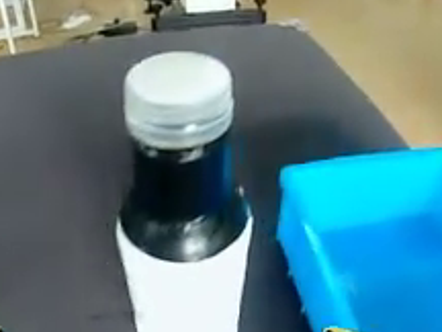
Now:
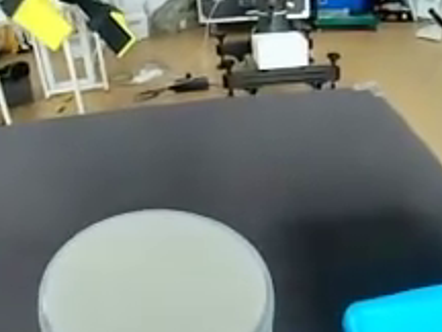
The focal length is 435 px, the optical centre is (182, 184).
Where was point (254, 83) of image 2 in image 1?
[182, 25]
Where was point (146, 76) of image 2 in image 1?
[75, 22]
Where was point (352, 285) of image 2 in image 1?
hidden
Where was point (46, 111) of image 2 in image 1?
out of view
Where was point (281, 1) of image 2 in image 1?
out of view
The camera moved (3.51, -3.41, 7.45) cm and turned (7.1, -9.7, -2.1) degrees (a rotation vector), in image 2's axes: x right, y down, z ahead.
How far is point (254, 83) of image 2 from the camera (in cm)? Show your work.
Match in image 1: (182, 25)
Lens distortion: too large to triangulate
Depth ≈ 237.2 cm
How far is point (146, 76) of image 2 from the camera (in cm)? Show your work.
Match in image 1: (75, 22)
Lens distortion: too large to triangulate
Depth ≈ 292.5 cm
